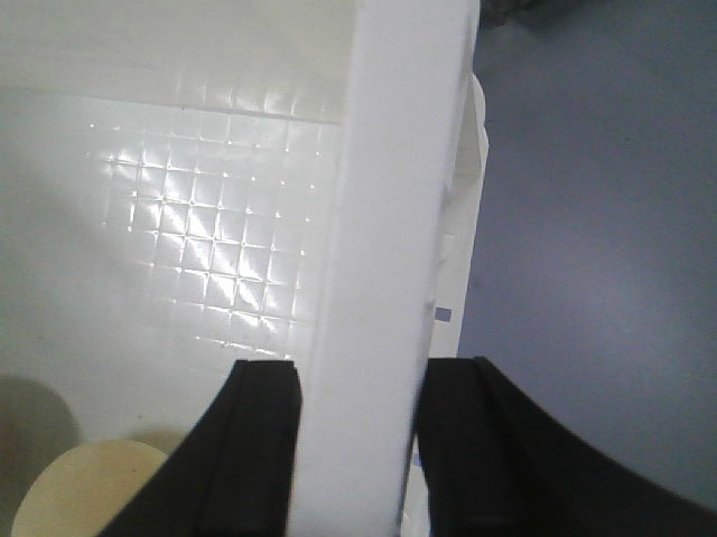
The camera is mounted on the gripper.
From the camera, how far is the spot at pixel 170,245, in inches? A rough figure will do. Approximately 13in
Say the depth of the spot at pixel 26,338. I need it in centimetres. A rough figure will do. Approximately 35cm
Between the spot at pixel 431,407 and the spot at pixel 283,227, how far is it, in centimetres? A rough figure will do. Approximately 24cm
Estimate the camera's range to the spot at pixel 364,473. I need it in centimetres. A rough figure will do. Approximately 8cm
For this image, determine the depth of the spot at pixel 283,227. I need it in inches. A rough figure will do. Approximately 13in
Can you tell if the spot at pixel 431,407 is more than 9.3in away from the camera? No
